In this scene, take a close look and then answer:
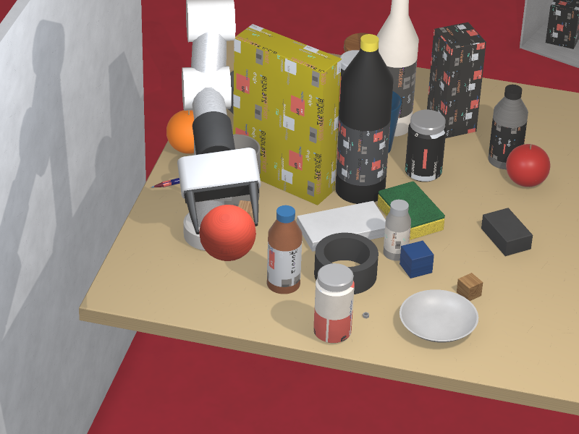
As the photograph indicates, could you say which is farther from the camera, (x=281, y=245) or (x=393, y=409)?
(x=393, y=409)

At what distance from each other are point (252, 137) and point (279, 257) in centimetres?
32.2

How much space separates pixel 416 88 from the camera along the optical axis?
136.68 inches

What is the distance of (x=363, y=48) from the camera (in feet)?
9.92

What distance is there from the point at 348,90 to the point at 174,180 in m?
0.37

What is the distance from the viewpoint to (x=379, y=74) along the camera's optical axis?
303.8 centimetres

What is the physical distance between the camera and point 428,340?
9.428 feet

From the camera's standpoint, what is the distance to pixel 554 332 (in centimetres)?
292.7

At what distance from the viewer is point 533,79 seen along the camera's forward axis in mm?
4872

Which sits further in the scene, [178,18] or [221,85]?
[178,18]

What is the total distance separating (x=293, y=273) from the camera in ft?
9.72

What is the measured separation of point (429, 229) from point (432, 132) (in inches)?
7.01

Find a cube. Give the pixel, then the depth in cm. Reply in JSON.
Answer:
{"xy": [470, 286], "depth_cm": 296.6}

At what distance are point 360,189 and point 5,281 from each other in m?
0.63

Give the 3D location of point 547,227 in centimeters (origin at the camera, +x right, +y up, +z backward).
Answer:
(44.4, -1.8, -314.3)

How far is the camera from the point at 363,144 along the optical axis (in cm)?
310.2

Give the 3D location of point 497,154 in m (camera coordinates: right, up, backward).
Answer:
(0.371, 0.112, -3.260)

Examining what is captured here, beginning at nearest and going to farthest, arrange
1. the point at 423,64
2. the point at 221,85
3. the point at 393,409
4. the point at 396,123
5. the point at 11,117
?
the point at 221,85
the point at 11,117
the point at 396,123
the point at 393,409
the point at 423,64
